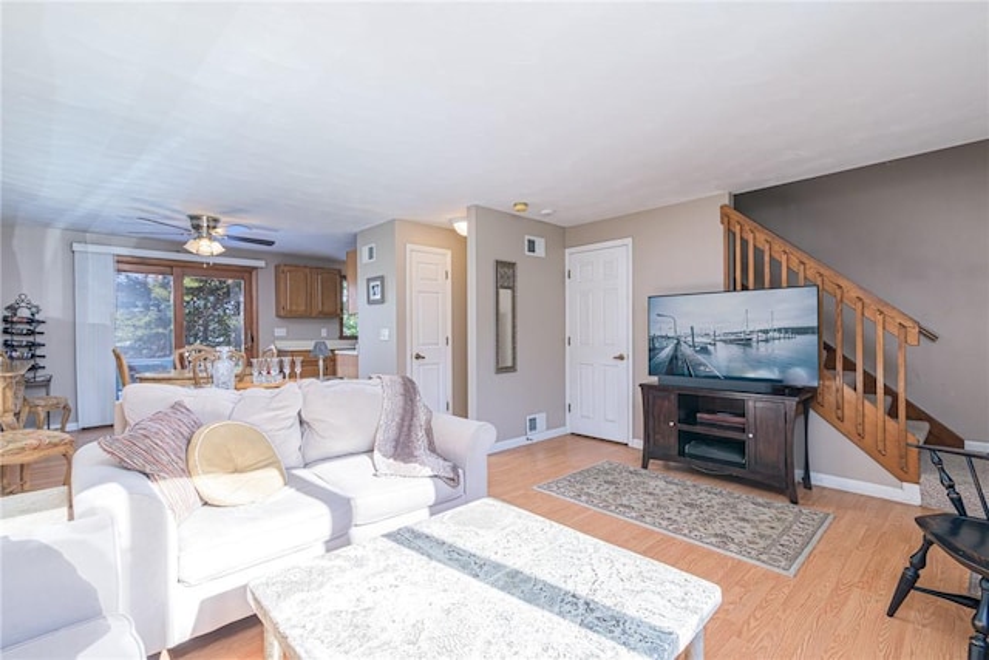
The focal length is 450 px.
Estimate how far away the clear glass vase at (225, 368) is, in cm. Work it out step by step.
Edge pixels: (224, 346), (224, 389)
Real size ≈ 31.8 cm
Size in the image = 389 - 346 = 43 px
Depth = focal length · real size / size in the image = 450 · 31.8 / 43 = 332.8 cm
